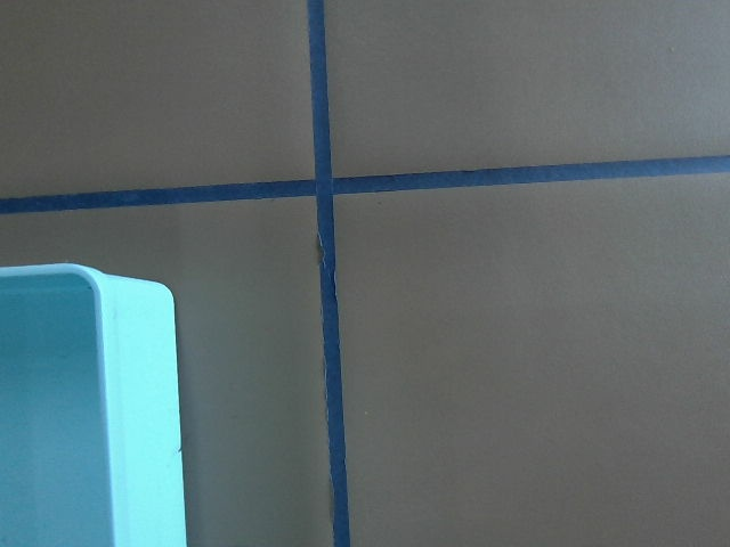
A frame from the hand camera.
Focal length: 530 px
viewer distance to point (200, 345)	32.7 cm
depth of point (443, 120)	32.6 cm
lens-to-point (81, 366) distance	32.4 cm
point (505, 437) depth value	32.4 cm
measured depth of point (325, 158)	32.7 cm
